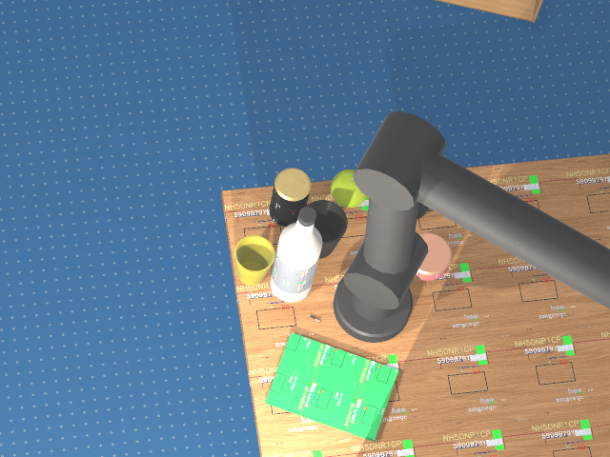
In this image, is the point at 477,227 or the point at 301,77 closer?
the point at 477,227

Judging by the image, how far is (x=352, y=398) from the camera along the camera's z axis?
13.339 ft

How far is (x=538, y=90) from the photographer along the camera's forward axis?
5.246 meters

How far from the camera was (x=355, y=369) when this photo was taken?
13.415 ft

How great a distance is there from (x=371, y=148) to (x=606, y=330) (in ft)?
2.599

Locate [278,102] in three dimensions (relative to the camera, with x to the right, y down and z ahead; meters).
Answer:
(-0.059, -0.286, 5.166)

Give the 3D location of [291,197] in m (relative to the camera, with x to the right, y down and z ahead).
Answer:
(-0.025, -0.055, 4.092)

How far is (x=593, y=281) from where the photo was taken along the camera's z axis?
3585 millimetres

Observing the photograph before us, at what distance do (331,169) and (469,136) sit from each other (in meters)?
0.331

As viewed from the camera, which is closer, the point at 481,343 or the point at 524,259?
the point at 524,259

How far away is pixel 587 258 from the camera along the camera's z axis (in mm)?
3582

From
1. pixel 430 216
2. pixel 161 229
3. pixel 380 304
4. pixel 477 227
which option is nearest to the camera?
pixel 477 227

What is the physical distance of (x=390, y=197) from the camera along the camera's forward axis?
3.619m

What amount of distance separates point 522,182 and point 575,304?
0.259 m

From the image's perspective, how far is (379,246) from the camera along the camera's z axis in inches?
150.67

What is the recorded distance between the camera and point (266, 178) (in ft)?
16.683

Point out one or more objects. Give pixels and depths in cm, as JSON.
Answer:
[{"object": "cup", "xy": [254, 259], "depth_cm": 415.8}, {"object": "book", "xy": [332, 387], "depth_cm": 407.1}]

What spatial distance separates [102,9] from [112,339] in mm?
808
